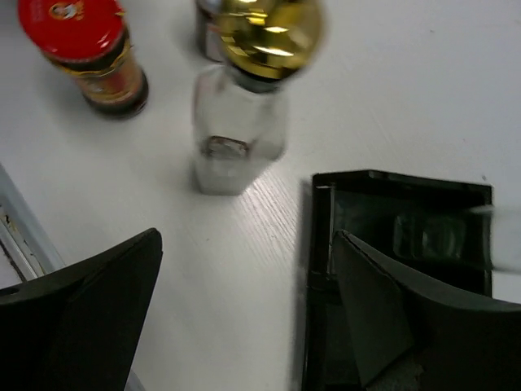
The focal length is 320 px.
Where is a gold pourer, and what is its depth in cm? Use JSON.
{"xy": [270, 37], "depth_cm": 9.9}
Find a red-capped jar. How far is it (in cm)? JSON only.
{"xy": [82, 36], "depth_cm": 21.5}
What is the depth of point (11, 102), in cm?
32.6
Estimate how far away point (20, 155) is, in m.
0.323
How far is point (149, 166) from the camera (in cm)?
34.4
